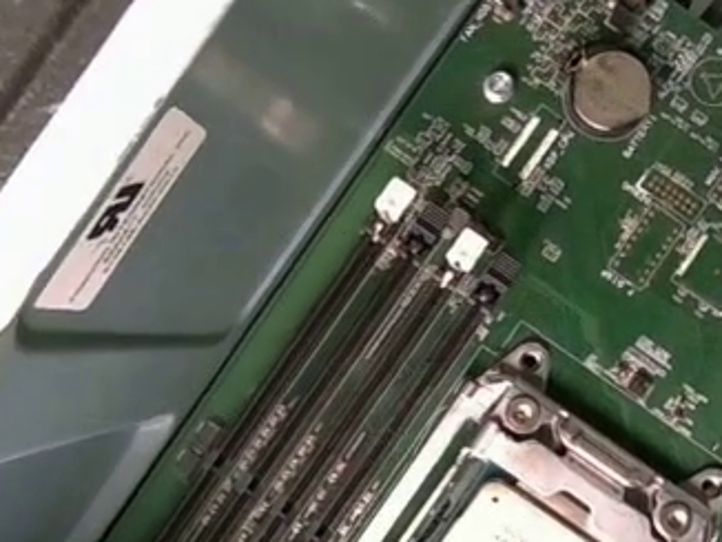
Depth difference? the spot at (388, 49) vs. the spot at (109, 308). No need to be exact.
Around 2 inches, I think.
How far is the spot at (264, 525) from me, looking through this camera? No need to be exact.
The spot at (264, 525) sits about 9 inches away.
Give me the depth of the spot at (12, 175). No need to be exact.
About 3 inches.
Estimate the camera's range to the spot at (685, 127). No need to be exact.
About 9 inches from the camera.
Not the pixel distance, the real one: how far is the spot at (109, 308) from the spot at (27, 206)? No need to be exact.
Looks like 2 inches.
What's the z-distance of the spot at (497, 71) from the camera? No need to be exact.
9 inches, roughly.
What's the depth to the spot at (27, 206)? No need to be exact.
3 inches from the camera.
In three-dimensional space, how far apart are the spot at (388, 49) and the spot at (12, 175)? No need to be exact.
Roughly 5 inches.
